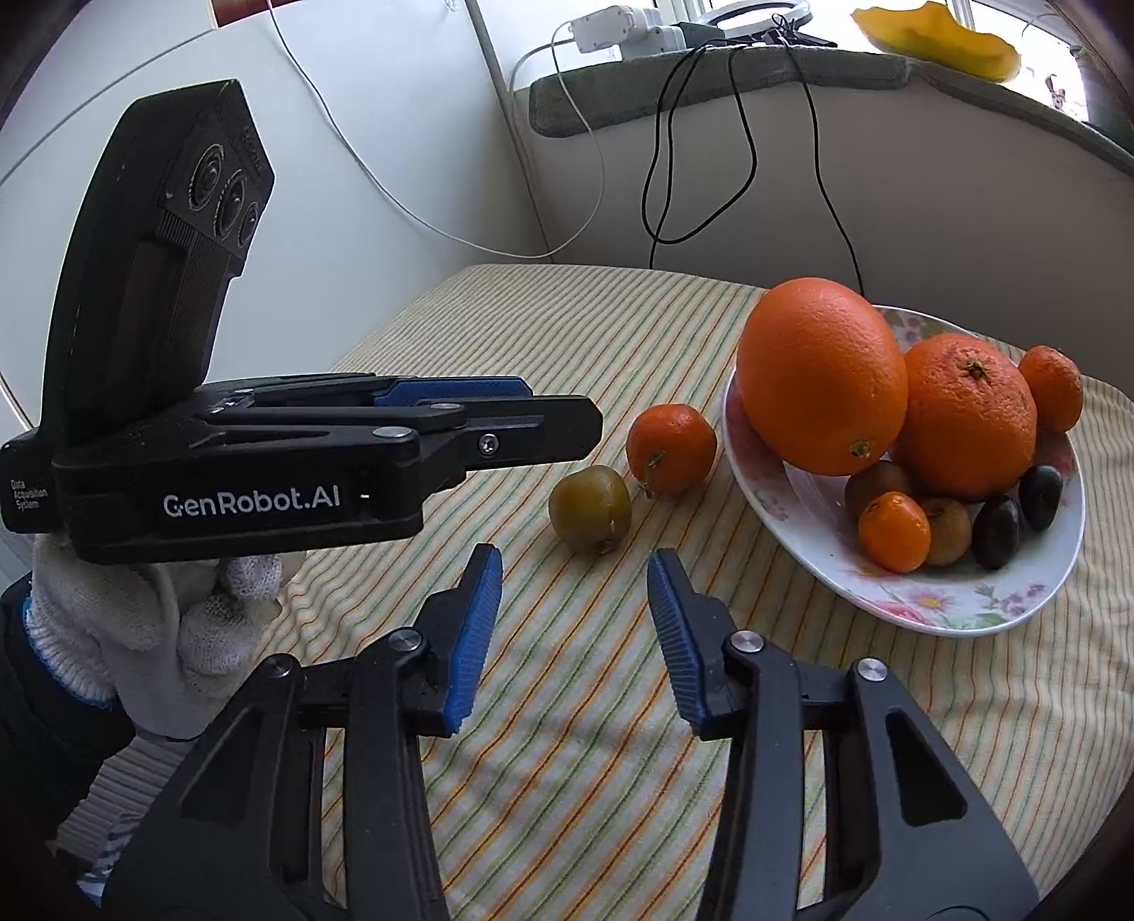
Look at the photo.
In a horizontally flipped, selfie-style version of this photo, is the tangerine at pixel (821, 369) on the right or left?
Left
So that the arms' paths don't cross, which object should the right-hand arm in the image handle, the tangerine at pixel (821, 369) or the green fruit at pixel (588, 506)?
The tangerine
